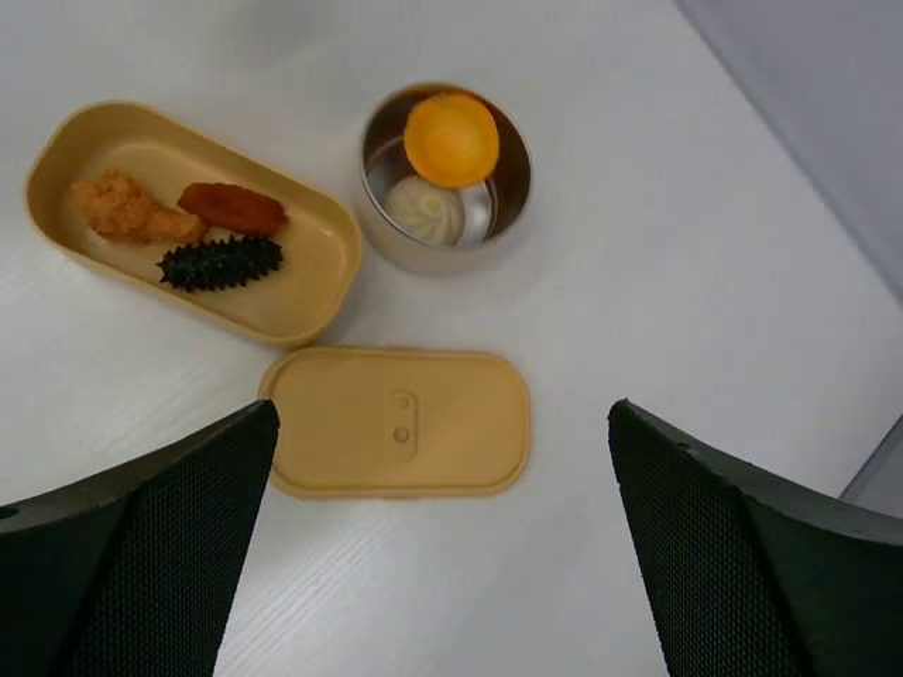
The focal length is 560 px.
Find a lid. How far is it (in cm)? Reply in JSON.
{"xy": [381, 422], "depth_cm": 36.7}
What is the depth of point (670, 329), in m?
0.45
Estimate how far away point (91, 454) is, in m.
0.33
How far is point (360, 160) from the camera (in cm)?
33.3
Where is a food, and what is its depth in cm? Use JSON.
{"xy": [120, 210], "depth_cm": 32.1}
